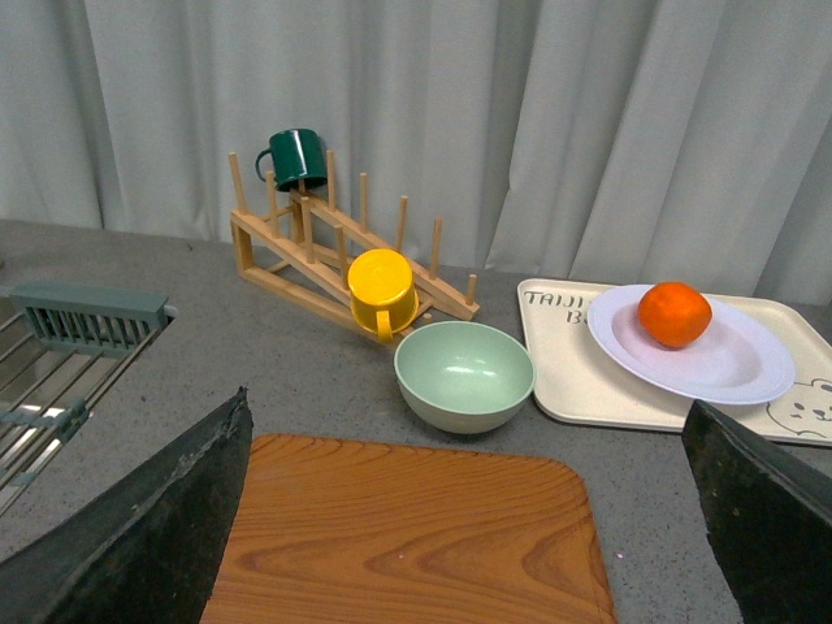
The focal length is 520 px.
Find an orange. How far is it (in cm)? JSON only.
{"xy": [674, 312], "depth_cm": 59.4}
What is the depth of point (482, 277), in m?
0.768
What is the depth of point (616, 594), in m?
0.370
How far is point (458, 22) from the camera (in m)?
0.601
